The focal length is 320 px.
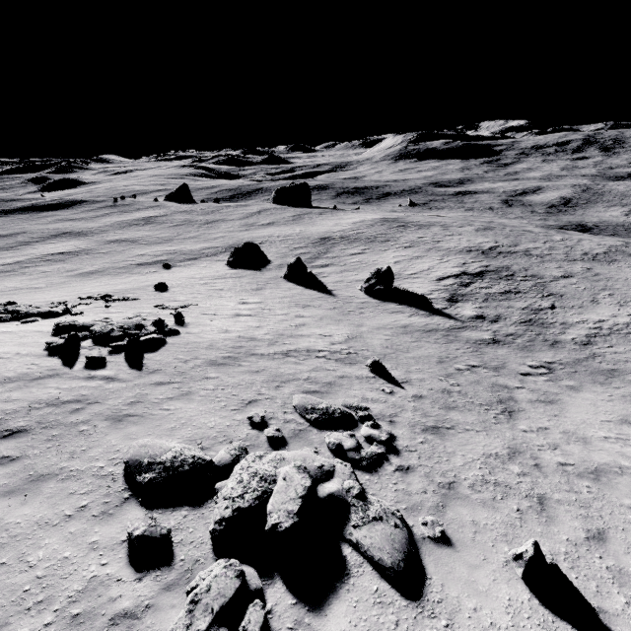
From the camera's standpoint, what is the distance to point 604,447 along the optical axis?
1005 cm

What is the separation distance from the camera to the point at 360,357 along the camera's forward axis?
15.0 metres

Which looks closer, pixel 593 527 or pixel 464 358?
pixel 593 527

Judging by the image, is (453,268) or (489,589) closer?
(489,589)

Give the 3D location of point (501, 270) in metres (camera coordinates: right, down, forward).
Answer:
(17.87, -4.31, 30.34)

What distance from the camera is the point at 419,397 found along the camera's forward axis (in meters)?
12.0

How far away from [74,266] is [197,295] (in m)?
31.1

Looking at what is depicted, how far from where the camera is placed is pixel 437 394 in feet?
40.8

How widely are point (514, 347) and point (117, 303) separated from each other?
25.9 metres

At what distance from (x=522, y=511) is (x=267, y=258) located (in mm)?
36955

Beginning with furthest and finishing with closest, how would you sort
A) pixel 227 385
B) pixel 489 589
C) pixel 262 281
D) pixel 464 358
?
pixel 262 281
pixel 464 358
pixel 227 385
pixel 489 589

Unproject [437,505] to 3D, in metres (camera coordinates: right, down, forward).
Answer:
(2.81, 4.39, 7.29)

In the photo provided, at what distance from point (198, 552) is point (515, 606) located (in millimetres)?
5492

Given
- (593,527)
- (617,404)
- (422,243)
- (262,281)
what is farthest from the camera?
(422,243)

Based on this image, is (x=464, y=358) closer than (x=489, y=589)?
No

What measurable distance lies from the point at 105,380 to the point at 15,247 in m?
71.4

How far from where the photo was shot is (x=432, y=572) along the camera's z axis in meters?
5.75

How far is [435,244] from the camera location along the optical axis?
4047 cm

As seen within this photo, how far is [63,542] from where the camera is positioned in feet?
17.9

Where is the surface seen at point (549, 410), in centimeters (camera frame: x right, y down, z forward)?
(888, 361, 1196)

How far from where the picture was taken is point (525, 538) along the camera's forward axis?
6.67 m

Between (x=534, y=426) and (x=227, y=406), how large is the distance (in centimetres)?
1045

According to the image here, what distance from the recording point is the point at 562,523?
7141 millimetres
